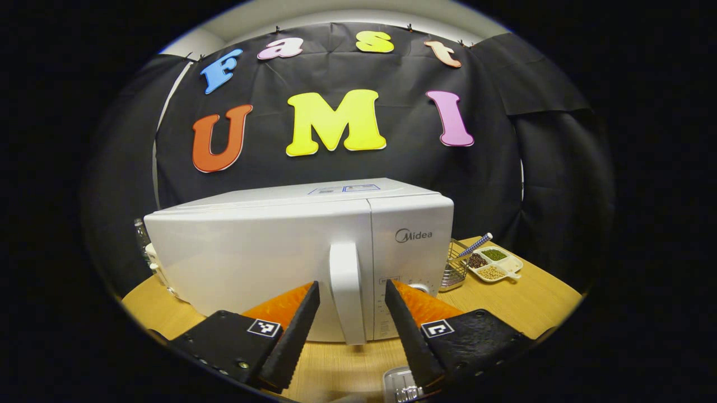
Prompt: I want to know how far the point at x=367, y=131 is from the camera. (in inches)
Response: Close to 22.9 in.

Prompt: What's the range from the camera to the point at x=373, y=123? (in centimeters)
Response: Approximately 58.1 cm.

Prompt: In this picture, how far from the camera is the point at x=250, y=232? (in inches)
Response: It's roughly 5.4 in from the lens.

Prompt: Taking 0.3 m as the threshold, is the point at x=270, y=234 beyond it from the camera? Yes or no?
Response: no

